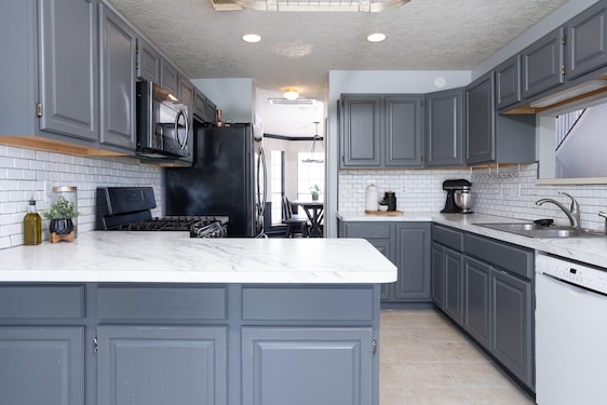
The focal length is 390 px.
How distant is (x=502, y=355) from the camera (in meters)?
2.36

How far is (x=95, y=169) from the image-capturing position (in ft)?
8.61

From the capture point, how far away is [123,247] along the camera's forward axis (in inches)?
71.1

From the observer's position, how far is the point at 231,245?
1.81 meters

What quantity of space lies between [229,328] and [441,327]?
242 cm

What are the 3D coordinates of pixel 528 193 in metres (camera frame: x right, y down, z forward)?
(1.81, -0.07, 3.12)

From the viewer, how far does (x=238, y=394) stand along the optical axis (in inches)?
55.8

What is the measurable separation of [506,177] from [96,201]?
3.29 metres

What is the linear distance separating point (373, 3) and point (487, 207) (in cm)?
279

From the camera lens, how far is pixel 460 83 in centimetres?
425

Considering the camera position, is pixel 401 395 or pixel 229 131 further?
pixel 229 131

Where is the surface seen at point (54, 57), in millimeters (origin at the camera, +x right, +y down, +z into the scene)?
(-999, -581, 1581)

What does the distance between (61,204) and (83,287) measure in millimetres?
850

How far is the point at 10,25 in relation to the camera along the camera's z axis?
4.88ft

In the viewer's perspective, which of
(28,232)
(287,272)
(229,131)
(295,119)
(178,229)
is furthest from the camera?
(295,119)

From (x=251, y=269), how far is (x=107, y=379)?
680 mm

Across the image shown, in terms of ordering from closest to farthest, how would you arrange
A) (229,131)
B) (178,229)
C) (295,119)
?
(178,229) < (229,131) < (295,119)

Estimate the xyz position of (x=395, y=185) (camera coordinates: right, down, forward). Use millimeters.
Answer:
(1006, -189, 4254)

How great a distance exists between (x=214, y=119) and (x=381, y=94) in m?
1.84

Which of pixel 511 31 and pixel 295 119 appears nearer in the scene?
pixel 511 31

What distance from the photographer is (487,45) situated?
343cm

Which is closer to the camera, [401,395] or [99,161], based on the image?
[401,395]

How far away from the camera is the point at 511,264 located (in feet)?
7.33
